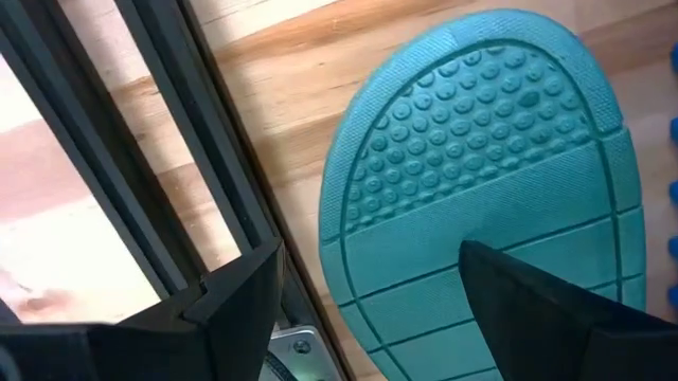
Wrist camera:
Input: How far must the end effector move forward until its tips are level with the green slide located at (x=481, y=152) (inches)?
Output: 0.3 inches
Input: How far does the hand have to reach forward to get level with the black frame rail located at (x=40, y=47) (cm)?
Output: 5.3 centimetres
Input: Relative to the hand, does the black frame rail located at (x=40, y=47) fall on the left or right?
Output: left
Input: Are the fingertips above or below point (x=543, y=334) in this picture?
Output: above
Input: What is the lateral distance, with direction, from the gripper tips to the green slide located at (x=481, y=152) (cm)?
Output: 3.3 centimetres to the right
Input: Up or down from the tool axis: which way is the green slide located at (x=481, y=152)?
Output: up
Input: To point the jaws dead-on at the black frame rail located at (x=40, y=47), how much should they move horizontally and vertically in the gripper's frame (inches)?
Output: 5.2 inches to the left, then 2.5 inches up
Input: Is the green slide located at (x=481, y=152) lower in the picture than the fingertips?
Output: no
